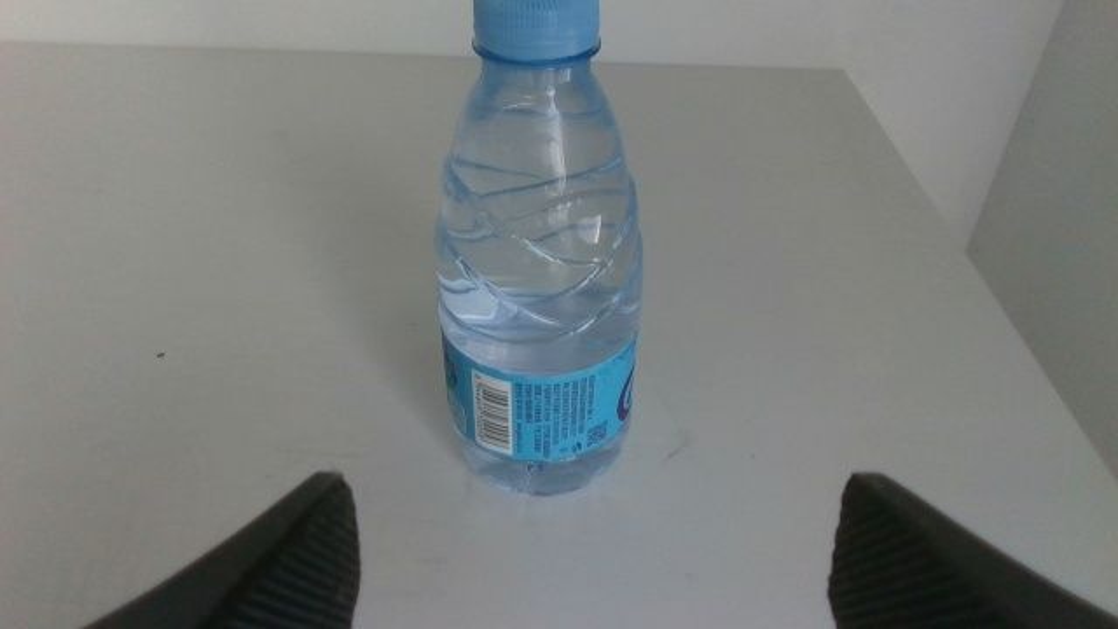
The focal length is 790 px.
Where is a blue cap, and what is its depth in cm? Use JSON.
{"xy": [526, 28], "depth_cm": 19.0}
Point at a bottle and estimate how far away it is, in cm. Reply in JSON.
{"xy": [537, 235], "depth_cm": 21.6}
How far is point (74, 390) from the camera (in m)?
0.32
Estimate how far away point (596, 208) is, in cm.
22.0
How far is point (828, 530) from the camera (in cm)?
27.7
